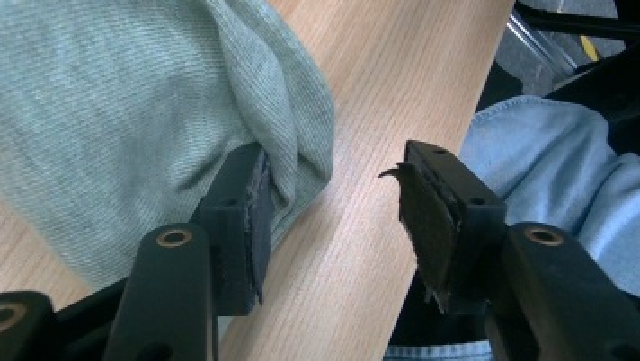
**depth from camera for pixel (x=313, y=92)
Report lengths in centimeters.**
~11.2 centimeters

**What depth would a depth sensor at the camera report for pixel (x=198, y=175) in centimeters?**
~10.3 centimeters

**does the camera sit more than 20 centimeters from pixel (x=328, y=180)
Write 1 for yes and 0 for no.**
0

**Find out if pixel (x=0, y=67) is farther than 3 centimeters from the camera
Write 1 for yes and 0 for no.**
1

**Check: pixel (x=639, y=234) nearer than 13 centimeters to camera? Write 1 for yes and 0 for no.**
0

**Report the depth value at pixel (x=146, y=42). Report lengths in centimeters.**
~9.3 centimeters

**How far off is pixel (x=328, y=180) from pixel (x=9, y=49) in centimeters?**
~8.3 centimeters

